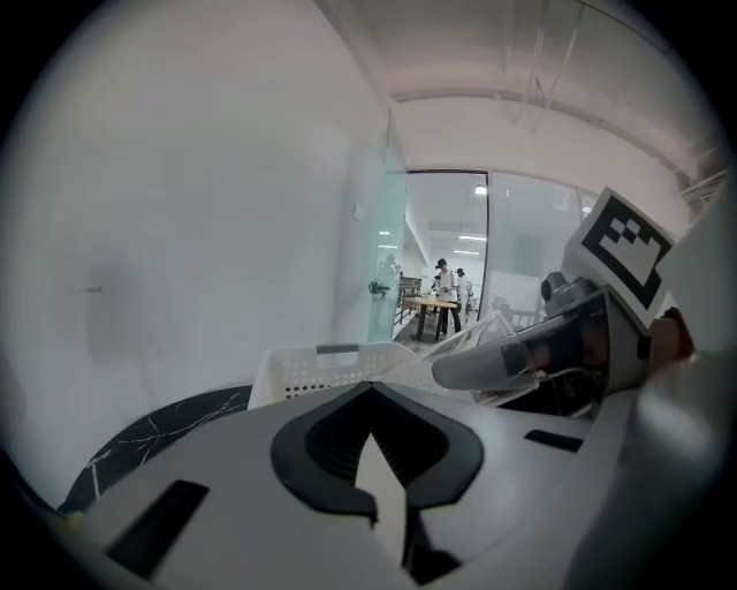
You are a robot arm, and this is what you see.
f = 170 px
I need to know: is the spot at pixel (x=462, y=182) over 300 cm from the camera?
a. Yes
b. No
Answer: b.
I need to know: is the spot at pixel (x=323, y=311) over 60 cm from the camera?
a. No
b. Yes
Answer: b.
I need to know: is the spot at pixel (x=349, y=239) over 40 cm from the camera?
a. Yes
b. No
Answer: a.
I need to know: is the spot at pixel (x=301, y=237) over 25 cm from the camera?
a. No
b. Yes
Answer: b.
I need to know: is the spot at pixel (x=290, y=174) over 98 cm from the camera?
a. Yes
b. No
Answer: b.
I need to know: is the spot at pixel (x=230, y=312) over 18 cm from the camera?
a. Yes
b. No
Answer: a.
